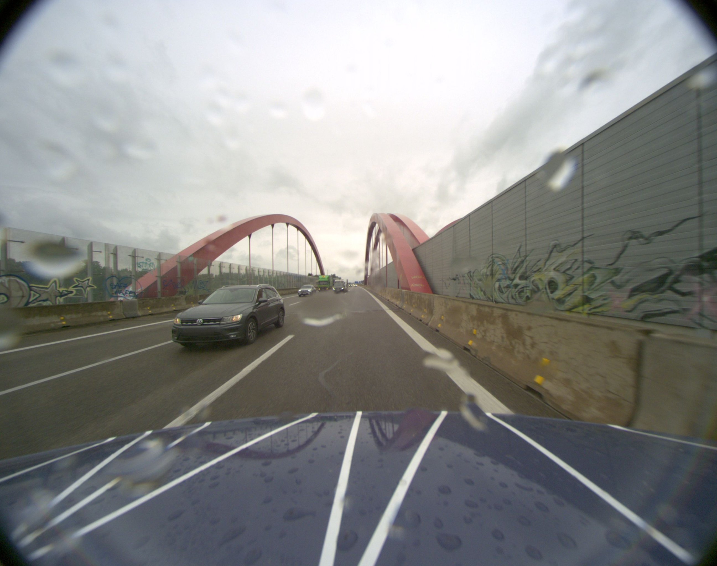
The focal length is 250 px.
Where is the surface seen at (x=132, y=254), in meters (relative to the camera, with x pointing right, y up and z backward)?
(-14.12, 1.94, -15.62)

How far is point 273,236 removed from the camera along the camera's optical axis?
4528cm

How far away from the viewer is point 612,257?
5.11 meters

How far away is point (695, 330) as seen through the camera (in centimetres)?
386

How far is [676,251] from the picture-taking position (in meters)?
4.06

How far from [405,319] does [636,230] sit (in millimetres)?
7655

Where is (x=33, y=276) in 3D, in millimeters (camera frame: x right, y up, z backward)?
(-13923, 401, -10730)

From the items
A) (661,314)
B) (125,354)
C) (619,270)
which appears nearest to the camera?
(661,314)

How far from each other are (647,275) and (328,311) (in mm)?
13229

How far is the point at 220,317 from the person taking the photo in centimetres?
617

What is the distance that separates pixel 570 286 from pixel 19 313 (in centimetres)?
1831

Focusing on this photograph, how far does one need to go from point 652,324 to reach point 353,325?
7.87 meters

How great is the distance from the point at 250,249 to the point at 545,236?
116ft

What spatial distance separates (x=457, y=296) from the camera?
13602 millimetres

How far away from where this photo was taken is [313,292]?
35.1 meters

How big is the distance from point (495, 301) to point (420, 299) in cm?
283

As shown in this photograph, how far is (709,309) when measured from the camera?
3.68m

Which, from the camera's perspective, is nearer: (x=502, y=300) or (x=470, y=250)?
(x=502, y=300)

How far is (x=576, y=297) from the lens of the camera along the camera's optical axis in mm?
5974

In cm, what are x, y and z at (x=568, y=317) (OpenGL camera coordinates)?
(521, -79, -628)

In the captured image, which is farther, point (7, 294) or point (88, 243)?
point (88, 243)

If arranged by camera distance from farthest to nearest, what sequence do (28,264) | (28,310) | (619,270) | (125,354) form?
1. (28,264)
2. (28,310)
3. (125,354)
4. (619,270)

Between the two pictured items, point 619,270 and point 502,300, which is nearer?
point 619,270
